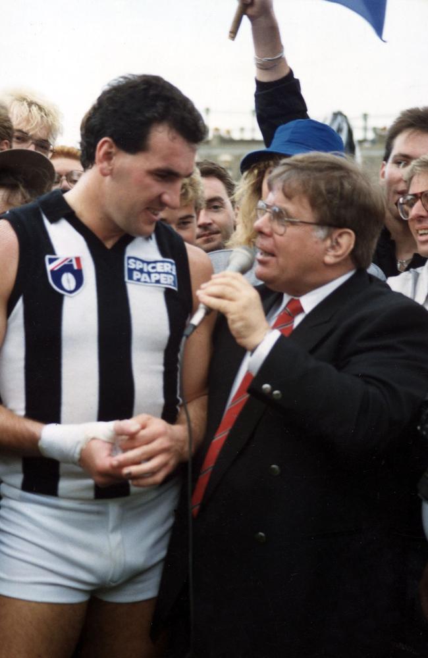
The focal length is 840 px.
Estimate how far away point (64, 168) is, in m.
5.252
